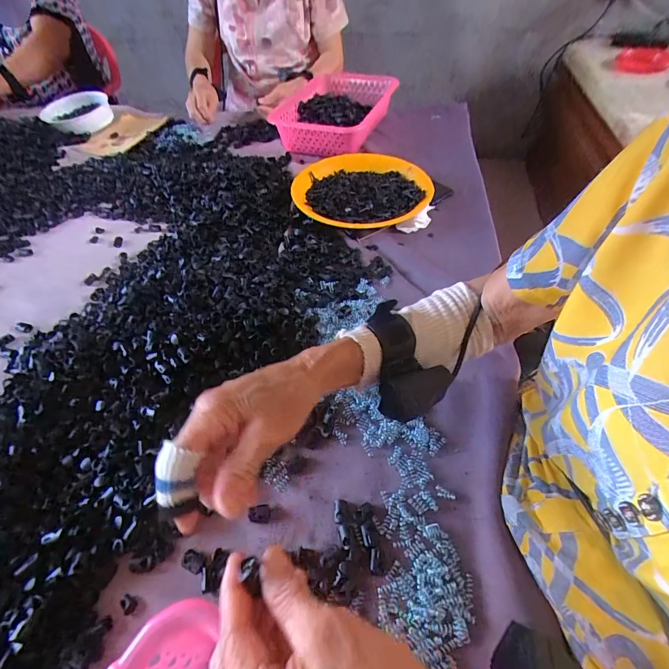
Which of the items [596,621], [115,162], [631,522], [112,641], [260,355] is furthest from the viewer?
[115,162]

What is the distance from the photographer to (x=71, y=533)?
12.52 inches

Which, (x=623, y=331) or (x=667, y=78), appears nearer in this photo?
(x=623, y=331)

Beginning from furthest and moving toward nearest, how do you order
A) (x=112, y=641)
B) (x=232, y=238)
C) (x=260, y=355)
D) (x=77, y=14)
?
(x=77, y=14) → (x=232, y=238) → (x=260, y=355) → (x=112, y=641)

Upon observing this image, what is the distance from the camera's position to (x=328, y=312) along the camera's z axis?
487 mm

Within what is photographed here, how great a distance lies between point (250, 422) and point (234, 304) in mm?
260

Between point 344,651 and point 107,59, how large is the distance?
160.9cm

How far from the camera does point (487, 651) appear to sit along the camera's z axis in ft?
0.885

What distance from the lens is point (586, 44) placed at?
4.157 feet

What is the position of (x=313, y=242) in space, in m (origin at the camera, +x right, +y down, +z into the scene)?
(-0.034, -0.147, 0.568)

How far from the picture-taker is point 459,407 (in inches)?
15.65

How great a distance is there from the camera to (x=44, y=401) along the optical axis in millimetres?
382

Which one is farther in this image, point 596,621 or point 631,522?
point 596,621

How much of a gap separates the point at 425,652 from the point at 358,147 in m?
0.815

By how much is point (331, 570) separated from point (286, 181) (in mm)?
638

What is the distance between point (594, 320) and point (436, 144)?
73.4 centimetres

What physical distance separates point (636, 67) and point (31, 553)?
174.3 centimetres

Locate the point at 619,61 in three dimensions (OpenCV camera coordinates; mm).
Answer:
(894, -858, 1117)

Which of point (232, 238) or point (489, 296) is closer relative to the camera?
point (489, 296)

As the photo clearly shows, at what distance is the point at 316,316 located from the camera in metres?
0.478

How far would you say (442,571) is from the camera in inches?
11.88

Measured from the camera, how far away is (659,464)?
0.682 ft

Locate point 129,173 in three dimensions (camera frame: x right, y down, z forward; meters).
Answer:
(-0.419, -0.329, 0.726)
